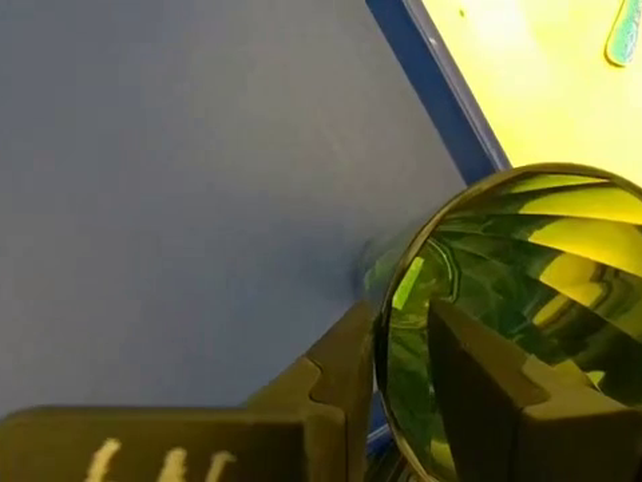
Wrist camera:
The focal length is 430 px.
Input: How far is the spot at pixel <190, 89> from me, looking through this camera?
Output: roughly 24.9cm
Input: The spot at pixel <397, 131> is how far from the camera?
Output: roughly 25.5cm
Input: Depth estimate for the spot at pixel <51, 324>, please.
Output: roughly 24.8cm
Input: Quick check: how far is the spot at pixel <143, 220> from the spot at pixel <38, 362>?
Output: roughly 9.6cm
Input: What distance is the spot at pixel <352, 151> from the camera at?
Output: roughly 25.4cm
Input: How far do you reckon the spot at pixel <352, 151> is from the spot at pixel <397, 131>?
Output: roughly 3.0cm
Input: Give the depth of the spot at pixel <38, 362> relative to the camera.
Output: roughly 24.8cm
